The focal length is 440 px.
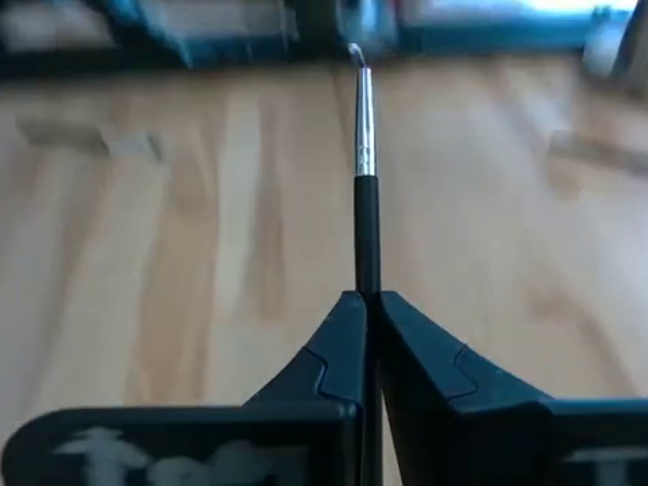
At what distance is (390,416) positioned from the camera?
0.092 metres

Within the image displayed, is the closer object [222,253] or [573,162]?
[222,253]

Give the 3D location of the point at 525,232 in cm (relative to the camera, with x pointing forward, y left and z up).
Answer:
(29.0, -13.6, 0.7)

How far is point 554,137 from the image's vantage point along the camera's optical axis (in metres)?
0.357

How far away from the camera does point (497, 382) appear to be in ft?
0.207

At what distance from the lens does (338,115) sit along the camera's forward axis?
38.8cm

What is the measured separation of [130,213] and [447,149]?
24.7 centimetres

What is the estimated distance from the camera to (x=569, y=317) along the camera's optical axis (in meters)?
0.246

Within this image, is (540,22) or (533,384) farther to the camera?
(540,22)

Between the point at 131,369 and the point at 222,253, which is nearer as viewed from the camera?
the point at 131,369

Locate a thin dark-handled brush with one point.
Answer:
(363,203)

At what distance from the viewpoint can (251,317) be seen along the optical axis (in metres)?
0.256

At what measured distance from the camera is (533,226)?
0.293 meters

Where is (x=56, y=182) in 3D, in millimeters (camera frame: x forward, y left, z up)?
(341, 206, 46)

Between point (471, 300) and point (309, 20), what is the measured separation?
0.316m

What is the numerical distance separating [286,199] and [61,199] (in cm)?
16.8

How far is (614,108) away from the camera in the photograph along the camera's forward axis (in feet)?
1.246
